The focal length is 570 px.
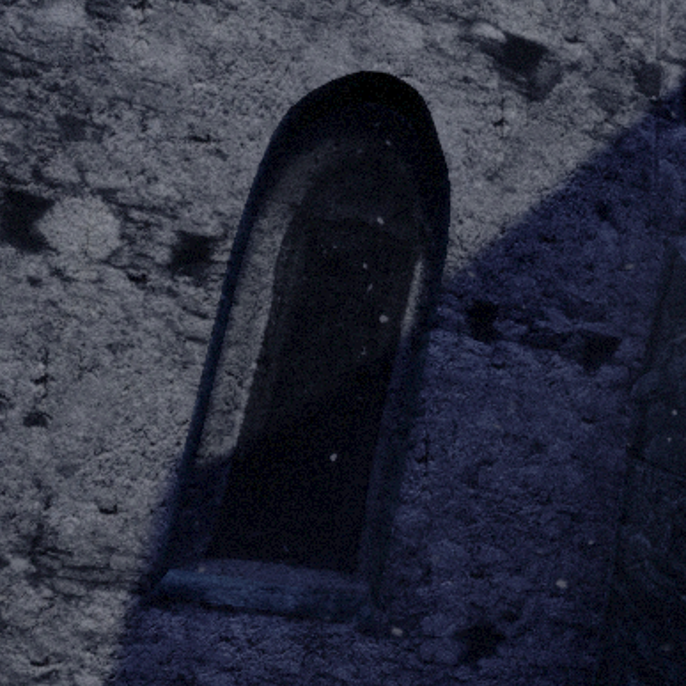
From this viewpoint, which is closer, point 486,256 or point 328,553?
point 486,256

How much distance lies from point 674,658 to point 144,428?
8.42ft

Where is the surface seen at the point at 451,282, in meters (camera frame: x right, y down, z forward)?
(0.56, -0.30, 2.87)

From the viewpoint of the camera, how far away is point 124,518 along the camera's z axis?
2.74m

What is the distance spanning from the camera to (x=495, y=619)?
2.75 meters

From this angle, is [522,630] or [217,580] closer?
[522,630]

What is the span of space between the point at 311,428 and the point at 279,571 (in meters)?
0.79

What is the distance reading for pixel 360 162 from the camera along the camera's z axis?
128 inches

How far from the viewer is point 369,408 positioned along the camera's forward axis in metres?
3.16

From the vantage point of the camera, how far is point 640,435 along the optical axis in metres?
2.72

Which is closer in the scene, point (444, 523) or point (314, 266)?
point (444, 523)

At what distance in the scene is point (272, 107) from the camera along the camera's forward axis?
2901mm

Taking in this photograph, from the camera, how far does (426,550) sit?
277cm

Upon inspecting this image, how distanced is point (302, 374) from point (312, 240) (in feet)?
2.43

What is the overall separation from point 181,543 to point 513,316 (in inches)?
83.0

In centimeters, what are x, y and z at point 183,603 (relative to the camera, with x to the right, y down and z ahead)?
(-73, 123, 272)

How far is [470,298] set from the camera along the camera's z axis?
2.87m

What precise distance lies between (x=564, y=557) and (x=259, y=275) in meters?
2.21

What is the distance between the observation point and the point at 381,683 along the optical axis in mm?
2714

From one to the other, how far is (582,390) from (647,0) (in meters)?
2.17

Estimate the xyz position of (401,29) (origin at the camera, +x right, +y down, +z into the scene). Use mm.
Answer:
(316, -1574, 2954)
